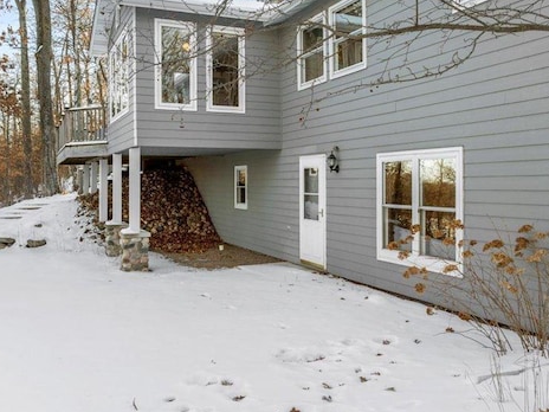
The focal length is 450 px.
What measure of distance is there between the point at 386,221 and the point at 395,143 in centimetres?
113

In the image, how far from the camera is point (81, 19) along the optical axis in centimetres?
1975

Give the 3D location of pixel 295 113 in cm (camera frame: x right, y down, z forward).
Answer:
(39, -176, 840)

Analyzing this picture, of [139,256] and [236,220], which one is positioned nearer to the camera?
[139,256]

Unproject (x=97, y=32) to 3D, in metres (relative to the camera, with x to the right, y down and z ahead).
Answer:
(-4.24, -4.16, 10.60)

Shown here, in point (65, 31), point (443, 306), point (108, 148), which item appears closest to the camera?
point (443, 306)

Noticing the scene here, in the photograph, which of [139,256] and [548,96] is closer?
[548,96]

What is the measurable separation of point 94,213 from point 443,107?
8806 millimetres

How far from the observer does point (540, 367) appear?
3.22 metres

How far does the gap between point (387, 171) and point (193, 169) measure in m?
8.13

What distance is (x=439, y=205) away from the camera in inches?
220

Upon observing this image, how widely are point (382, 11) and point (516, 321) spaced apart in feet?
14.3

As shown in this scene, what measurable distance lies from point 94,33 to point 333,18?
643 cm

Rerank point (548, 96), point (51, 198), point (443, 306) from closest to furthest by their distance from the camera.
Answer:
point (548, 96), point (443, 306), point (51, 198)

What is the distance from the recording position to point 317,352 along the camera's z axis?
4112 mm

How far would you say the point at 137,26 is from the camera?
24.7 ft

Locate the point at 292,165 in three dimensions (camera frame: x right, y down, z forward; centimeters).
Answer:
(35, -79, 863)

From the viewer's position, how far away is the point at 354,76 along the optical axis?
22.6 feet

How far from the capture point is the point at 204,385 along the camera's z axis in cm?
338

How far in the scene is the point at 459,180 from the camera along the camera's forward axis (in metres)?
5.26

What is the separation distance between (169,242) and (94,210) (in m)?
2.39

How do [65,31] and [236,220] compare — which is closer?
[236,220]

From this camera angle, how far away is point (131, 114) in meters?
7.71
